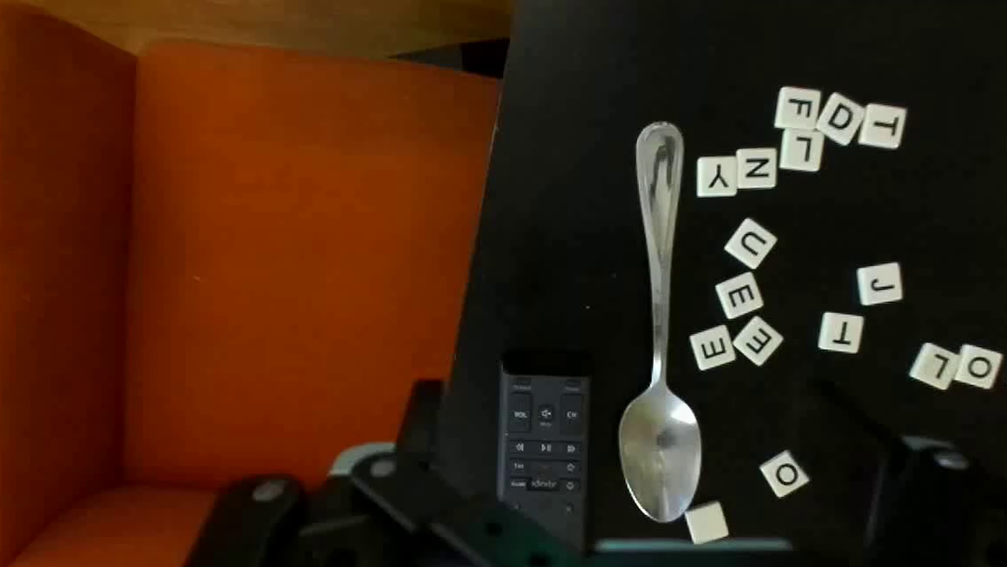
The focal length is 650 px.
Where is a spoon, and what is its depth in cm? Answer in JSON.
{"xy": [658, 431], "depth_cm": 32.1}
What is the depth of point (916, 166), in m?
0.316
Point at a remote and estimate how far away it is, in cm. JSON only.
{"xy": [544, 378], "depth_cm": 31.4}
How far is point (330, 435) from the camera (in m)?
0.792
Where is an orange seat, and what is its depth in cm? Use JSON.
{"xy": [207, 200], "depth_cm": 76.2}
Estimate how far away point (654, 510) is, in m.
0.315
